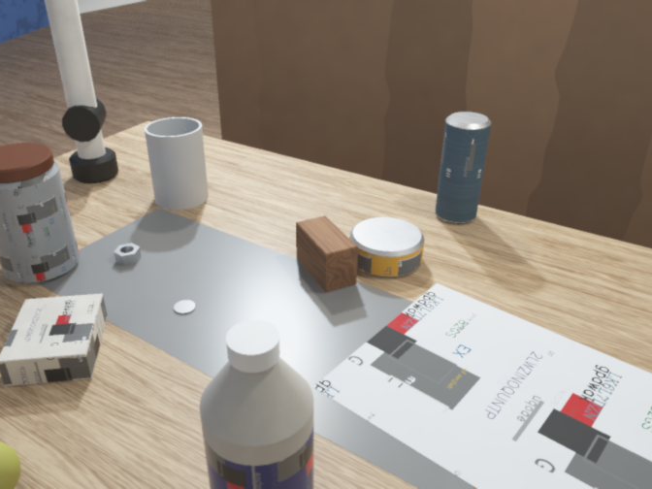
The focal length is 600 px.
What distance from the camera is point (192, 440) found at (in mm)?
475

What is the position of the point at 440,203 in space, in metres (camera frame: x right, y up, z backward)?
(0.147, 0.053, -0.779)

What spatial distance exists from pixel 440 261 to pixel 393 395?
229mm

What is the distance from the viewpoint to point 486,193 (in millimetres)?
1054

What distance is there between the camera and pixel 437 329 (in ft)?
1.965

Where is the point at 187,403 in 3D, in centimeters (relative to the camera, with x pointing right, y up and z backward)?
(-11.8, -13.5, -50.8)

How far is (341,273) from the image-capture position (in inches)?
25.38

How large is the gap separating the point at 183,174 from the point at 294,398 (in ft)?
1.665

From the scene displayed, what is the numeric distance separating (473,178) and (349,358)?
12.18 inches

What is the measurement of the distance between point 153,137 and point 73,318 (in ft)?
0.961

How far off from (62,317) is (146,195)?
0.322m

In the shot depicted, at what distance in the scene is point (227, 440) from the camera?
0.333m

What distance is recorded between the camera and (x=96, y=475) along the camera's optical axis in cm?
44.3

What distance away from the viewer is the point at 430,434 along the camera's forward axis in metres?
0.485

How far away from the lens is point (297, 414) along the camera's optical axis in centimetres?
34.3

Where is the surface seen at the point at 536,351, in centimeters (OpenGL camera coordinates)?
(19.6, -10.0, -57.3)

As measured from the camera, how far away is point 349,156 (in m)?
1.171

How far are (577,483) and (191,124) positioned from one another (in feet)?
2.040
